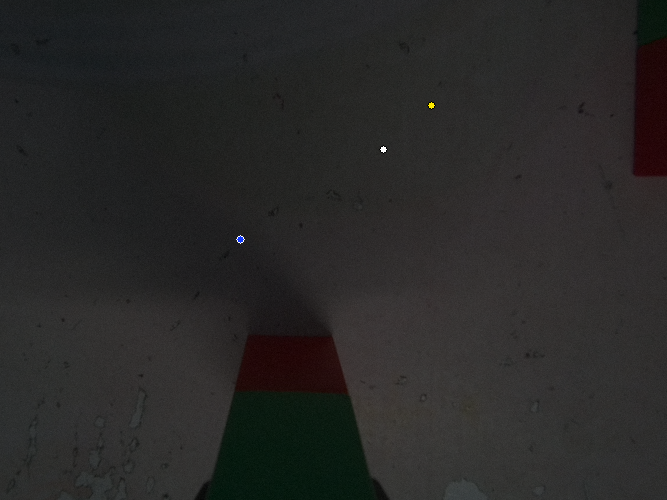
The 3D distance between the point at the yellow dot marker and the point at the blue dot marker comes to 7.5 cm.
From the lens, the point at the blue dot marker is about 13.2 cm away.
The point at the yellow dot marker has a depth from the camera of 13.2 cm.
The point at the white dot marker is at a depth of 13.3 cm.
